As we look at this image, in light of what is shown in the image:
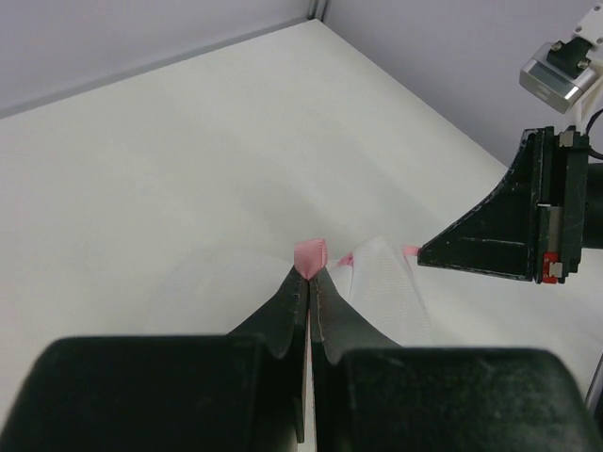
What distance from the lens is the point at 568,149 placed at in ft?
0.727

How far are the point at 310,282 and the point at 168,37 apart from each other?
57.1 cm

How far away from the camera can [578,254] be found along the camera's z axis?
0.220 metres

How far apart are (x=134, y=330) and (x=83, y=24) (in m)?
0.386

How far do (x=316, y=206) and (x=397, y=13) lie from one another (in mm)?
427

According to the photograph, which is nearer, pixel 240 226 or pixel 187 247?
pixel 187 247

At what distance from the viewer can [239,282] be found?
394 mm

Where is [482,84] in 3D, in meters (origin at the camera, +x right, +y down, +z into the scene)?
(0.298, -0.241, 0.616)

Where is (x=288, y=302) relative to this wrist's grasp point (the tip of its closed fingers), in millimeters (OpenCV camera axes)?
(-6, 2, -49)

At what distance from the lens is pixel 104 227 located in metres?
0.393

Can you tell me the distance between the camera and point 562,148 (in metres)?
0.227

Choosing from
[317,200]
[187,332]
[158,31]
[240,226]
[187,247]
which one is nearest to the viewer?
[187,332]

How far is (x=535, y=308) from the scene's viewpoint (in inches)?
18.57

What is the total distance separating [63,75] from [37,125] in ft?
0.288

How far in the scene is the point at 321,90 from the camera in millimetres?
610

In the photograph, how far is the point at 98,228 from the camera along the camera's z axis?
0.390m

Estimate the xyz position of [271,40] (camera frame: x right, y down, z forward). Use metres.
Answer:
(-0.062, -0.333, 0.655)

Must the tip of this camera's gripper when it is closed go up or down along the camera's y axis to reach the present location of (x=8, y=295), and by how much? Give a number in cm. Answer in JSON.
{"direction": "down", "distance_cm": 4.4}

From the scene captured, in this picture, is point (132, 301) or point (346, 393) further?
point (132, 301)

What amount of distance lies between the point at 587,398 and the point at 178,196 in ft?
1.727

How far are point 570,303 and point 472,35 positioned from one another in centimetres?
43.4

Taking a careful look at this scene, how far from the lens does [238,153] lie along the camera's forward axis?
0.492m

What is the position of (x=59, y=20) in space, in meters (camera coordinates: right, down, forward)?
(-0.293, -0.245, 0.433)

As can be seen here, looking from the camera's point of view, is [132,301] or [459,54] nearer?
[132,301]

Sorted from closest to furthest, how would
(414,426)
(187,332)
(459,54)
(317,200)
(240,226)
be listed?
(414,426) → (187,332) → (240,226) → (317,200) → (459,54)

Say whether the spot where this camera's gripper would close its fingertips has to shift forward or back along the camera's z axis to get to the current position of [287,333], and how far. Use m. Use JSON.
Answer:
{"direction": "back", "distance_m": 0.072}

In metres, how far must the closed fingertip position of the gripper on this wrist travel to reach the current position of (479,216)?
0.172
